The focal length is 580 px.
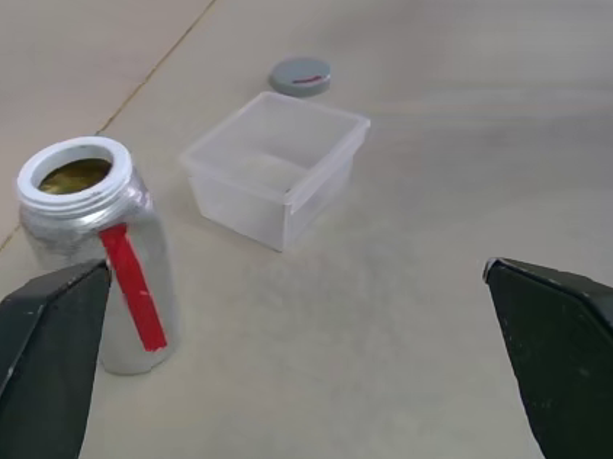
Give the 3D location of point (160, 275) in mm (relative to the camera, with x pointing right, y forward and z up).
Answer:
(-64, 245, -20)

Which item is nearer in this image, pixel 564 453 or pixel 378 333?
pixel 564 453

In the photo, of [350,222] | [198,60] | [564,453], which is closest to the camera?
[564,453]

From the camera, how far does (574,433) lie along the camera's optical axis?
80 mm

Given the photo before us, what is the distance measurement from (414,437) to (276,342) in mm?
77

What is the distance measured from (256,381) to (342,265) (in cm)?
8.6

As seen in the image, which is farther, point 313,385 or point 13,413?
point 313,385

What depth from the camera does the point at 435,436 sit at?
24.4cm

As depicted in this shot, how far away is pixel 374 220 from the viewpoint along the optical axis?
0.34 m

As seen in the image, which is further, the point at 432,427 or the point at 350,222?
the point at 350,222

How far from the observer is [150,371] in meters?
0.26

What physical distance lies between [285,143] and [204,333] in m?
0.15

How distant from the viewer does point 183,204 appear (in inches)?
13.99

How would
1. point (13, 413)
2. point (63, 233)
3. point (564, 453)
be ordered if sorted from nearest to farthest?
1. point (13, 413)
2. point (564, 453)
3. point (63, 233)

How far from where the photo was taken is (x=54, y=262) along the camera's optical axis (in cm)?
21.8

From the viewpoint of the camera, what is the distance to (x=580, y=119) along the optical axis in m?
0.42

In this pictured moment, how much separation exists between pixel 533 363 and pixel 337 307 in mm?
206

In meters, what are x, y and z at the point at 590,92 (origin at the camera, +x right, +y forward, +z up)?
(0.210, 0.453, 0.102)

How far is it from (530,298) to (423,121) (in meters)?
0.34

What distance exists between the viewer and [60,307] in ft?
0.24

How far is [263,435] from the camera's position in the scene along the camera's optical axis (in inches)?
9.52

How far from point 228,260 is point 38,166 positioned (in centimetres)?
12.3

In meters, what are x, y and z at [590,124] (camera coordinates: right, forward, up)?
(0.195, 0.420, 0.073)
